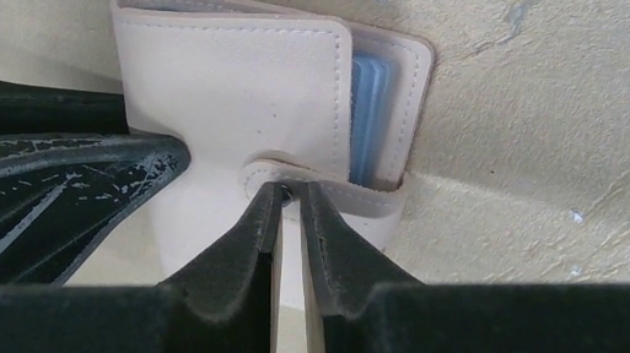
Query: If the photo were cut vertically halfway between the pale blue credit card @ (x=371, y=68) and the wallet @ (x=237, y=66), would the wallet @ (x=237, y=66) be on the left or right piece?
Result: left
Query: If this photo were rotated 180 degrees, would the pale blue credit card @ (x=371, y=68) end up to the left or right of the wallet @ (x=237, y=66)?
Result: left
